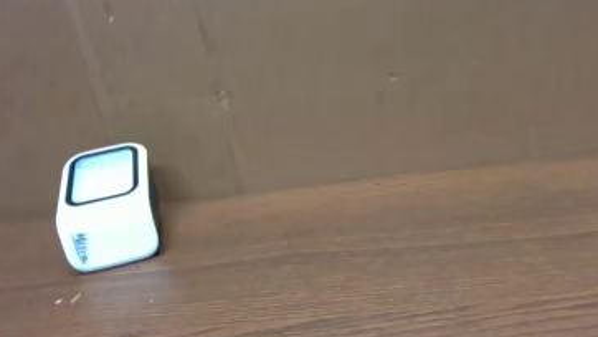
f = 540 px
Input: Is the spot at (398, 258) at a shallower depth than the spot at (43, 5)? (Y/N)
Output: Y
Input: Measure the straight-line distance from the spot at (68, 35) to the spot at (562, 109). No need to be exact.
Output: About 551 mm, straight-line.
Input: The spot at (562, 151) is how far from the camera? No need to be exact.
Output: I'd estimate 595 mm.
